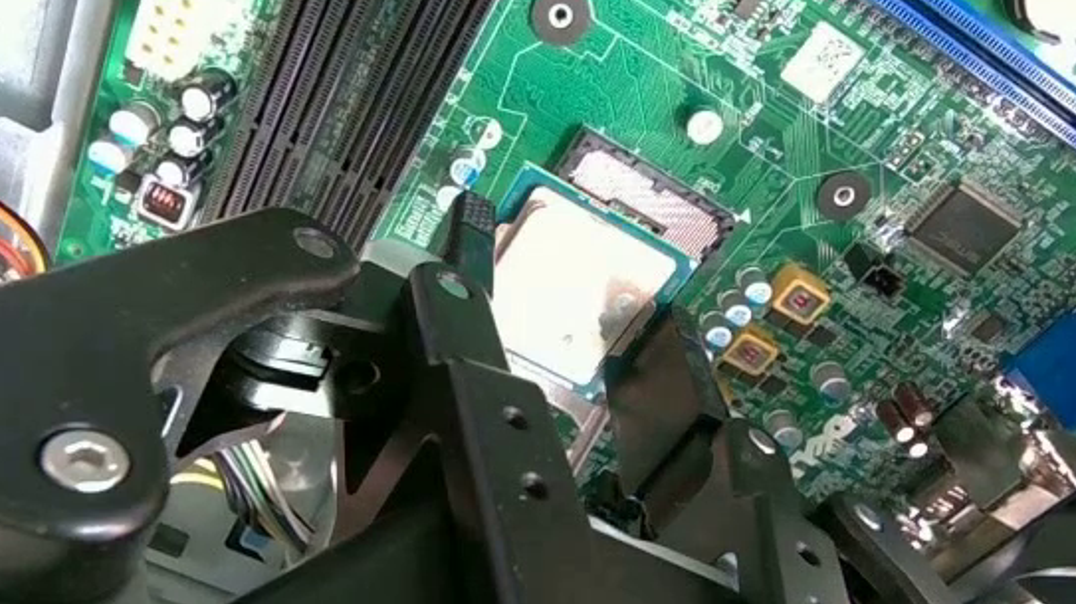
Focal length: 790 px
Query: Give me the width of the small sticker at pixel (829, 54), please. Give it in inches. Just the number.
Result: 0.4
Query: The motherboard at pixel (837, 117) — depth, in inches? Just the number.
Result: 6.5
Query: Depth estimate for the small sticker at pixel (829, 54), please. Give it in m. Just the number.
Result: 0.159
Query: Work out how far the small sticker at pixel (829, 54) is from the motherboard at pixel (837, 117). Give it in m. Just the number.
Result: 0.014
